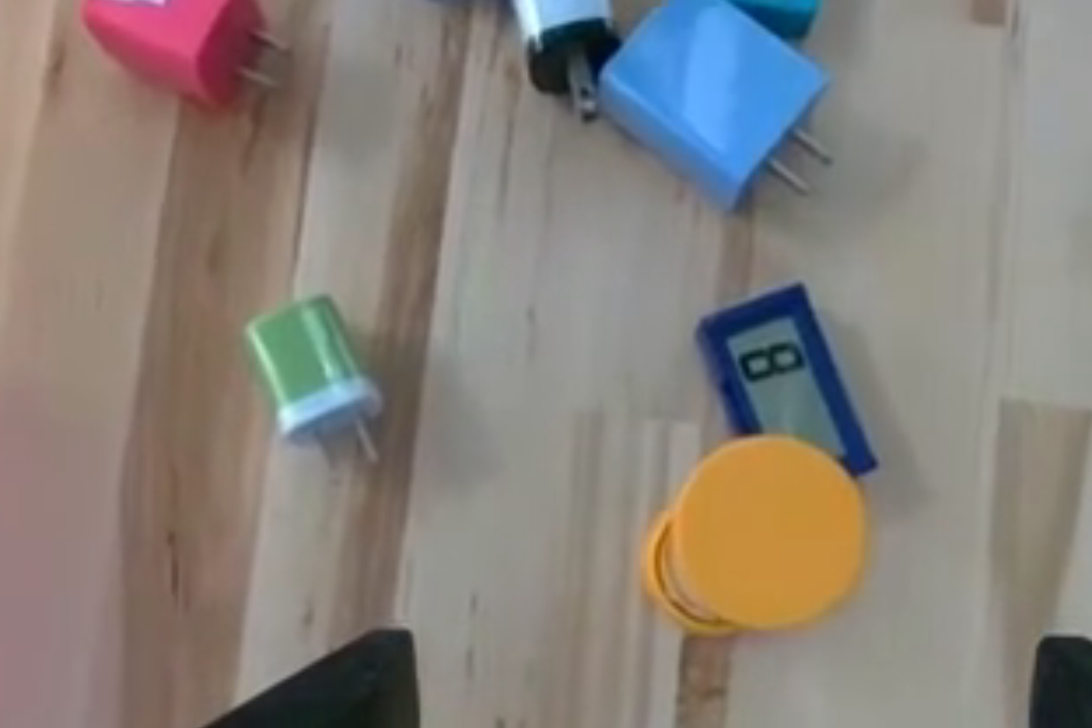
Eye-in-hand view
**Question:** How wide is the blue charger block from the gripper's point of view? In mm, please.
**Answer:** About 55 millimetres

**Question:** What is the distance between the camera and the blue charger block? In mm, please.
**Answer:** About 341 millimetres

